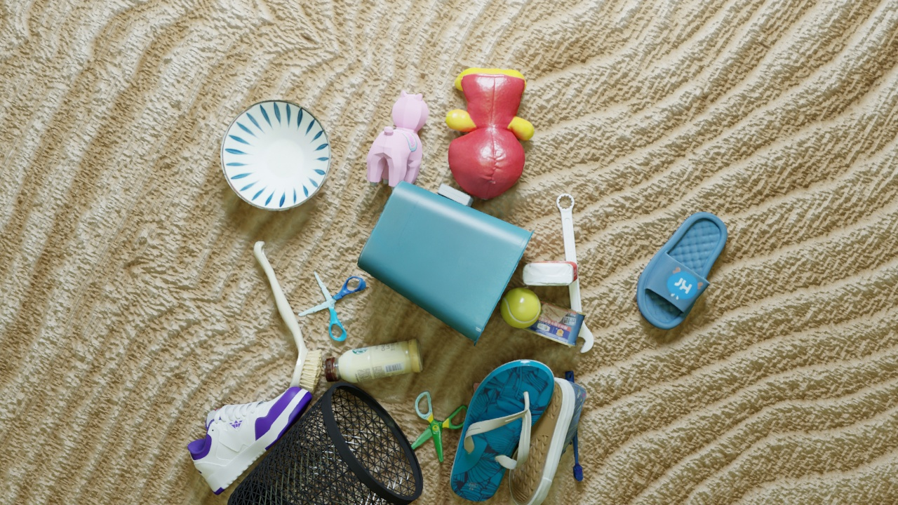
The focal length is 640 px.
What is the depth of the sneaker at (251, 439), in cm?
106.5
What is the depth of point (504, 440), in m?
1.013
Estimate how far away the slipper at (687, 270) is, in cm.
107.6
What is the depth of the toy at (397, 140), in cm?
104.6
